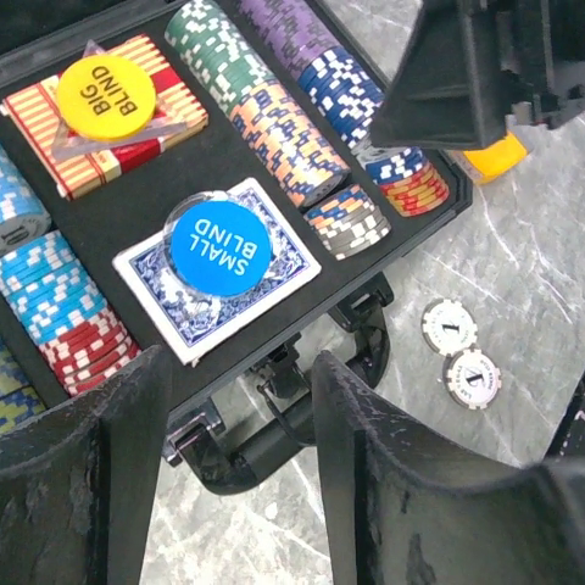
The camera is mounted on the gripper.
- Should the end effector go left or right so it's aligned with the yellow button near (x=106, y=90)?
= left
- Estimate the left/right move needed to align the gripper with the round blue token. Answer in cm.
= left by 1.7
- 25 centimetres forward along the gripper axis — would that still leave it short of the yellow button near (x=106, y=90)?
= No
